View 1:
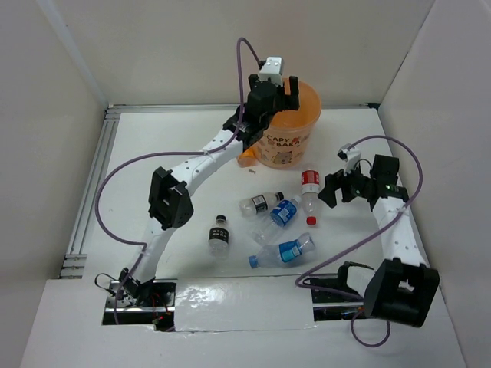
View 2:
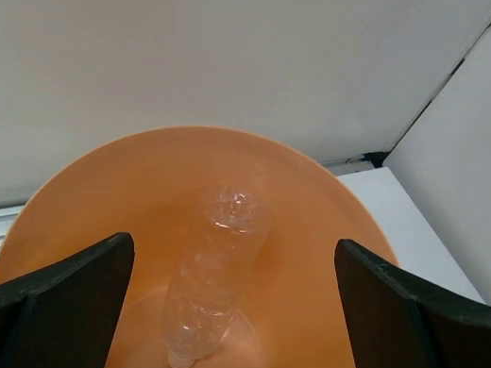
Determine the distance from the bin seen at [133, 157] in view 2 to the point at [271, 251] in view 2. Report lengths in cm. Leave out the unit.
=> 14.3
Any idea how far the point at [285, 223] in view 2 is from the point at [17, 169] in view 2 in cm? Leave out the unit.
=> 31.7
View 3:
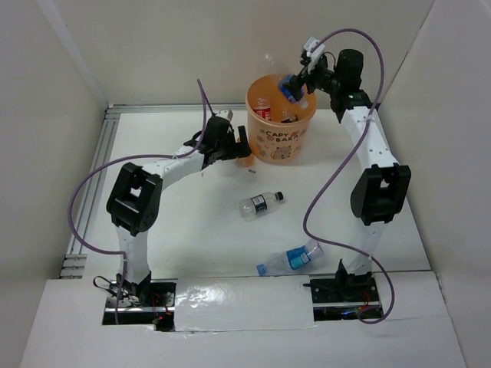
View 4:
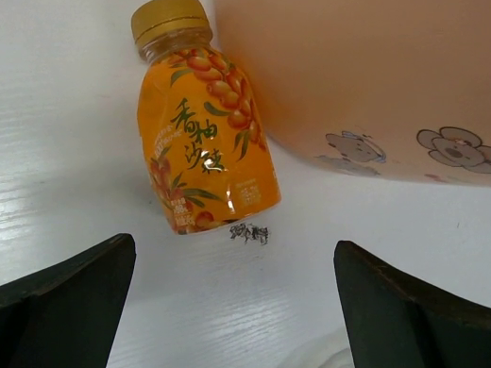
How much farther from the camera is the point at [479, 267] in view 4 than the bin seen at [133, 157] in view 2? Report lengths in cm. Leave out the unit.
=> 5.6
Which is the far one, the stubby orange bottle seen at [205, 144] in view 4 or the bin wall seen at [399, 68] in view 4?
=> stubby orange bottle
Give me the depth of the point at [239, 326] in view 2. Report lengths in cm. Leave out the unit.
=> 36.9
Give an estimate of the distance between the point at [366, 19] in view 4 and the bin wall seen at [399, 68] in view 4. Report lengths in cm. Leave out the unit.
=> 1.9
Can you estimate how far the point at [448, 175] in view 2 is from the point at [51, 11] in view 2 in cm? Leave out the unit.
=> 58.0
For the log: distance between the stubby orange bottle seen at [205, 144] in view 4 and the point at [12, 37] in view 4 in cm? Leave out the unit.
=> 11.7
